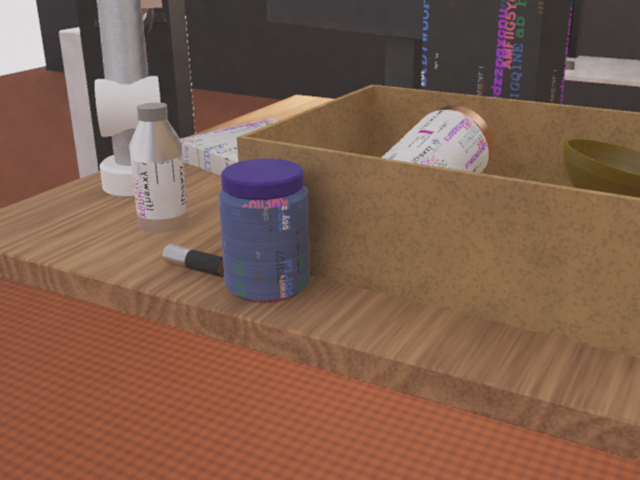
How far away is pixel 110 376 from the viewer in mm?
1861

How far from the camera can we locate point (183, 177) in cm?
80.4

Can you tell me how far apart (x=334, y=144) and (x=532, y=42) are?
24.4 cm

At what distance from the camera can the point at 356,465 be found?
154.6cm

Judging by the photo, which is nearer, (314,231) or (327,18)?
(314,231)

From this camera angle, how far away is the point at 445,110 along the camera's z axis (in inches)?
29.49

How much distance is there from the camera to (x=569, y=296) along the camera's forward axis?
576 mm

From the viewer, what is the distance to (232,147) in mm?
996

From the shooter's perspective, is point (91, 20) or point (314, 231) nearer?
point (314, 231)

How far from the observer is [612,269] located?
1.810 feet

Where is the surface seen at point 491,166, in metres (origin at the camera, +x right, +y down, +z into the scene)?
(0.189, -0.081, 0.847)

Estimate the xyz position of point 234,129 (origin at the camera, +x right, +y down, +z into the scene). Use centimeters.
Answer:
(-12.0, -15.5, 107.9)

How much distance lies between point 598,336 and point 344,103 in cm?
38.9

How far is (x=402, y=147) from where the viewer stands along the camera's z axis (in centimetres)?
70.3

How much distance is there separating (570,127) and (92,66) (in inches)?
62.73

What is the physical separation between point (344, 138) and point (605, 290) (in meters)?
0.376

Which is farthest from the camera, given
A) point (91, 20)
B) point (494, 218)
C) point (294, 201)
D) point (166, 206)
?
point (91, 20)
